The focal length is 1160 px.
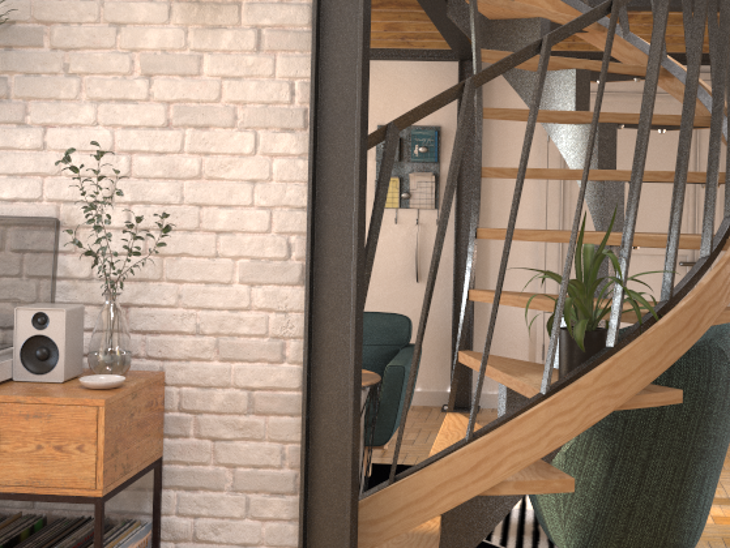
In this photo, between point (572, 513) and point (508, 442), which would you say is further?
point (572, 513)

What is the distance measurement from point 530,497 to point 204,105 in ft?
7.96

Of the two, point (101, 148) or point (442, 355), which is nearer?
point (101, 148)

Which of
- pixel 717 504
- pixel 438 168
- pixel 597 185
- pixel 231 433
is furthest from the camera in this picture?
pixel 438 168

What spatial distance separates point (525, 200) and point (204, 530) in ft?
16.0

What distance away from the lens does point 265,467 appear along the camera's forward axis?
10.7 ft

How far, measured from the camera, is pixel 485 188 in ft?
25.6

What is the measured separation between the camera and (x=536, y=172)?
4272 millimetres

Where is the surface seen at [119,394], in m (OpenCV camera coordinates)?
(-0.60, 0.29, 2.93)

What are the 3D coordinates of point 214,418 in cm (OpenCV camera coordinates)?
(-41, 39, 328)

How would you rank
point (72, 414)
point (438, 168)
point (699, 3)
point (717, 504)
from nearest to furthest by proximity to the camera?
point (72, 414) → point (699, 3) → point (717, 504) → point (438, 168)

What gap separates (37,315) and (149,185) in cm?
47

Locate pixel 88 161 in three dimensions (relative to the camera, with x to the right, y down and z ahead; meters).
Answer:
(-0.77, -0.32, 3.29)

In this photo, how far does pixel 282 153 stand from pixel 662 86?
91.4 inches

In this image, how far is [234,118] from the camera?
321 cm

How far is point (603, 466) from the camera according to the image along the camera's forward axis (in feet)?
14.8

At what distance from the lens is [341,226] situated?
3.14 meters

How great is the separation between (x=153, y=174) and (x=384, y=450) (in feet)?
12.0

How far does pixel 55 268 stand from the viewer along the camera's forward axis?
3287 millimetres

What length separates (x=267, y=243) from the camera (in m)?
3.22

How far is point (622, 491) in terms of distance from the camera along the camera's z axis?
4.51m

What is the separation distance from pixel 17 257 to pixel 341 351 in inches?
37.3

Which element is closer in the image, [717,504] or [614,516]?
[614,516]
